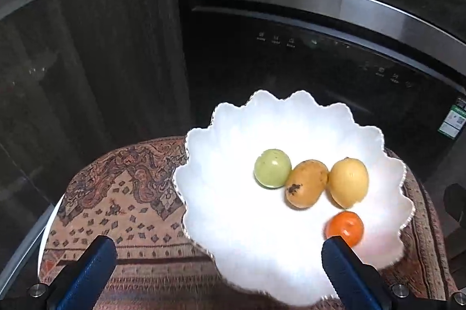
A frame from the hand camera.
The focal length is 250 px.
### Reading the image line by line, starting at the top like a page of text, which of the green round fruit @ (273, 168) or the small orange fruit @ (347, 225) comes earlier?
the green round fruit

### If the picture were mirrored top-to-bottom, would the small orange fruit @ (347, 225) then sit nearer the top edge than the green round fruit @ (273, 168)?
yes

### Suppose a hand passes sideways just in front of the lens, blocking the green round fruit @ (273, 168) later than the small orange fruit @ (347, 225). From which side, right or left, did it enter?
right

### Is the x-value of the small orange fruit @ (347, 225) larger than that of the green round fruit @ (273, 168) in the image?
yes

